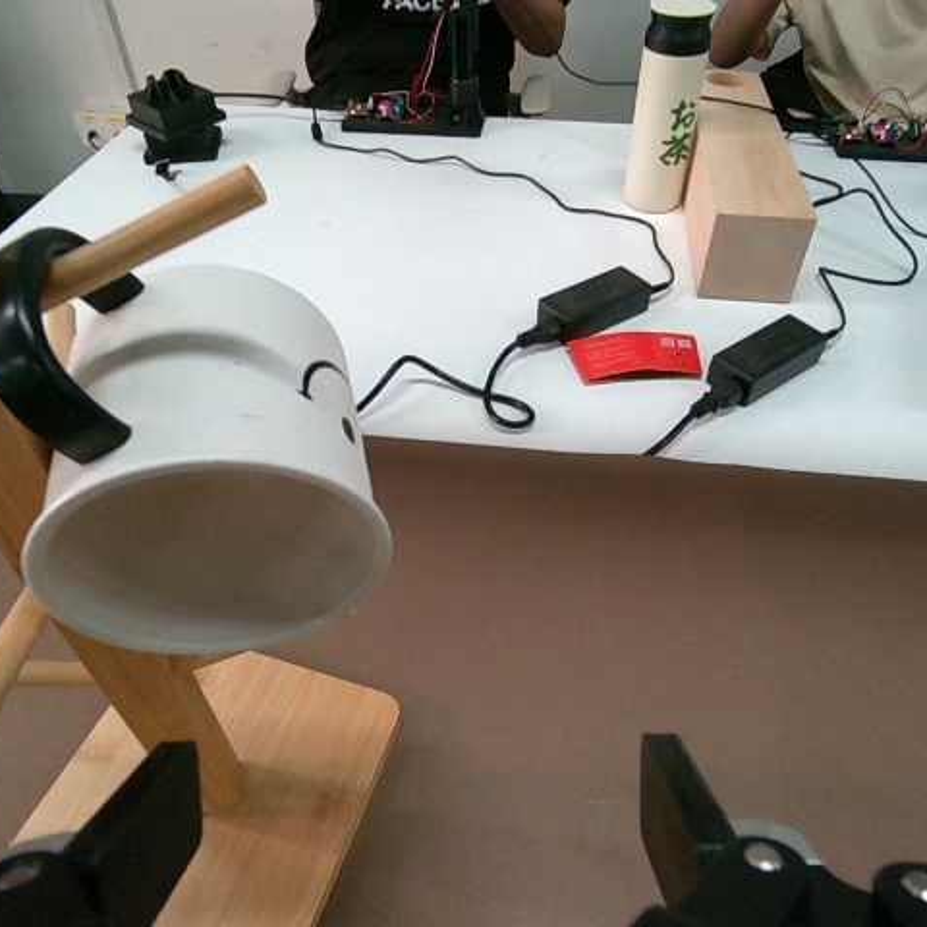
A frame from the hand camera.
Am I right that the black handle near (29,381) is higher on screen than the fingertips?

yes

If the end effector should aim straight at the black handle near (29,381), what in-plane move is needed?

left by 0.087 m, up by 0.082 m

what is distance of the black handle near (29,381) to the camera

0.164 m

